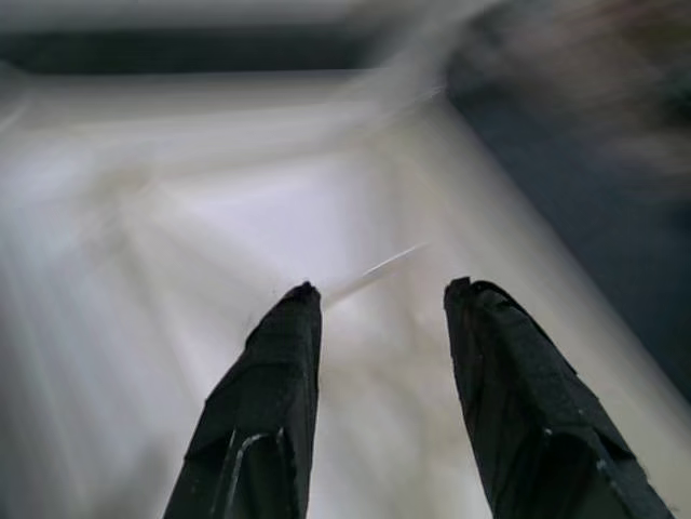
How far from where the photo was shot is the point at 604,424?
0.061 metres

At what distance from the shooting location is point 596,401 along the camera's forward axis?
0.065 meters

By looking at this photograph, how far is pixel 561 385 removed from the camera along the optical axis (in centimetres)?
6.5

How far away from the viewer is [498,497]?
0.071 m

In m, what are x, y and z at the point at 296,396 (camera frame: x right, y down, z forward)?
(-0.008, 0.022, 0.067)

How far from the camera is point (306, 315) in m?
0.087

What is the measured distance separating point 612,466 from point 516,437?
13 millimetres

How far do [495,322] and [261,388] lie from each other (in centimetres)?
4.2

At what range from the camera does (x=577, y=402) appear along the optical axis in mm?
63

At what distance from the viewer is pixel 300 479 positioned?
70 mm

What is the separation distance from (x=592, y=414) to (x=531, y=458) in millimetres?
11

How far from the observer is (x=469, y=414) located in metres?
0.085

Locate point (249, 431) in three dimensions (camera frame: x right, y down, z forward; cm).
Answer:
(-1.4, 2.5, 6.0)

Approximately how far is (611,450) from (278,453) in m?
0.045

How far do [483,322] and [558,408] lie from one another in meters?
0.021

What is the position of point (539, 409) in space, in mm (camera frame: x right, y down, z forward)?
(27, 22, 62)

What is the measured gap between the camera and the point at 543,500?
6.2 cm
